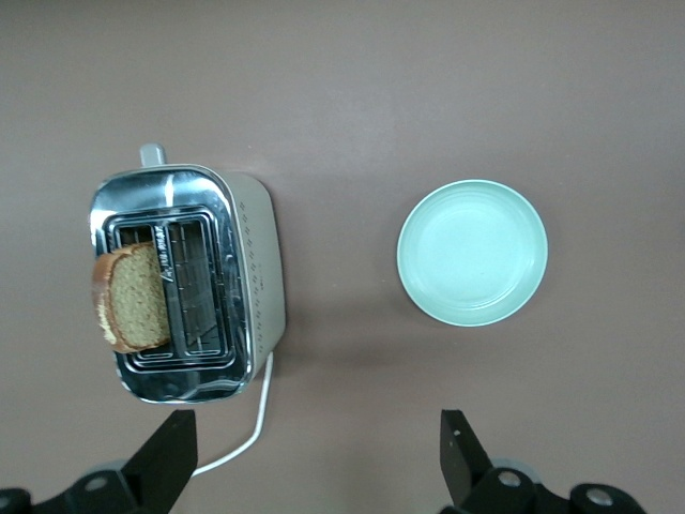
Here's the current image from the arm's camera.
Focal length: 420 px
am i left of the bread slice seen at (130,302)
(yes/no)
No
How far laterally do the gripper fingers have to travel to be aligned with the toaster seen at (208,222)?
Left: 5.0 in
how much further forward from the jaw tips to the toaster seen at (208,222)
10.0 in
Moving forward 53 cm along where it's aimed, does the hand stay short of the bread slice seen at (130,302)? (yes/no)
No
